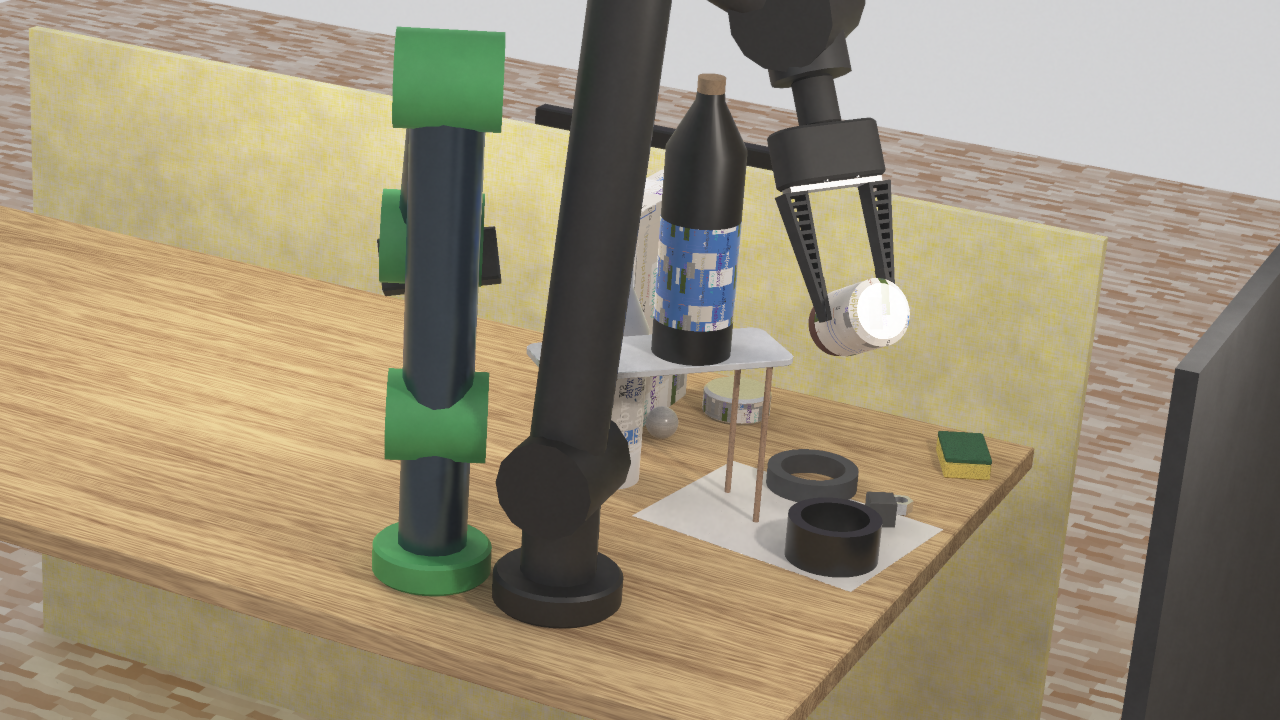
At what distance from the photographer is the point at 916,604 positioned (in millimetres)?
3346

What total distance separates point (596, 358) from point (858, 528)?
45.1cm

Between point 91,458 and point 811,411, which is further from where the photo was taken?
point 811,411

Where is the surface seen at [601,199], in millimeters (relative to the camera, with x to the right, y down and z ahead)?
(-37, -154, 2332)

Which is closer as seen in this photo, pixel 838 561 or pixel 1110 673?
pixel 838 561

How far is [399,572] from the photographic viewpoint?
2.520 metres

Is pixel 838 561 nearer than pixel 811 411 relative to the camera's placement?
Yes

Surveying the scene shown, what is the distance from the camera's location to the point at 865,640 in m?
2.522

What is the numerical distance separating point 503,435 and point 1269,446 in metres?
0.948

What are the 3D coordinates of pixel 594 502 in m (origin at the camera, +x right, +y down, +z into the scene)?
(-0.046, 0.143, 2.435)

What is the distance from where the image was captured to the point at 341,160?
3.546 m

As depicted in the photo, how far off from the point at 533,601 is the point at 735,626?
0.213 m

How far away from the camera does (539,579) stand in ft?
8.171

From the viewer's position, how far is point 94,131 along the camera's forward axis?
373.1 centimetres

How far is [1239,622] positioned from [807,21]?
770 millimetres

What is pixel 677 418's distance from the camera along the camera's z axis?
295.3cm

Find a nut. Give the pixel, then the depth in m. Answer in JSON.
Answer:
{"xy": [904, 505], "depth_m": 2.790}

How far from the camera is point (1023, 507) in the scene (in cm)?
323.1
